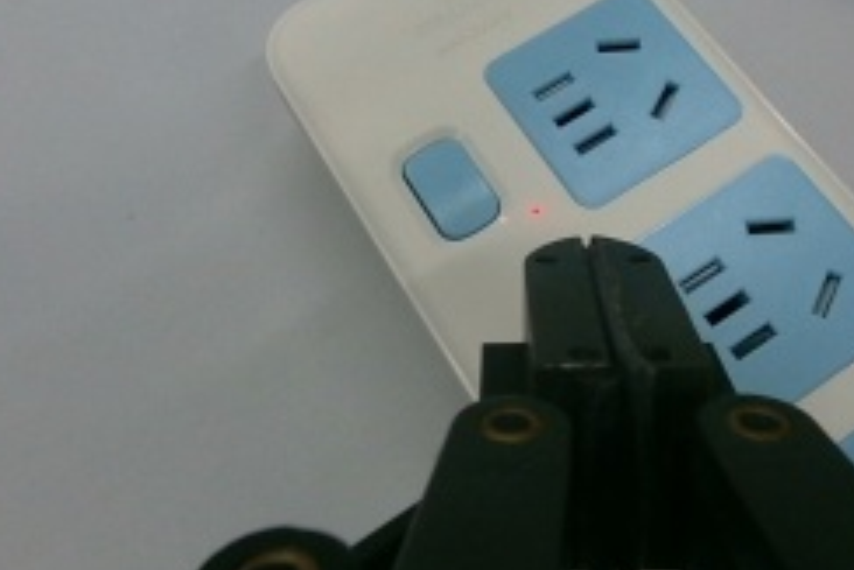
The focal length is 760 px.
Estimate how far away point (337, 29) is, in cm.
14.2
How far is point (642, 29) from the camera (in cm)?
13.8
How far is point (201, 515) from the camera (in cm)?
13.8
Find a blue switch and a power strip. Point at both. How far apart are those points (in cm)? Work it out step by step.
Blue switch: pixel (456, 194), depth ≈ 12.8 cm
Power strip: pixel (526, 110), depth ≈ 13.3 cm
Difference in the image plane ≈ 1.9 cm
Depth difference = 13.3 − 12.8 = 0.5 cm
Total distance = √(difference in the image plane² + depth difference²) = √(1.9² + 0.5²) = 2.0 cm
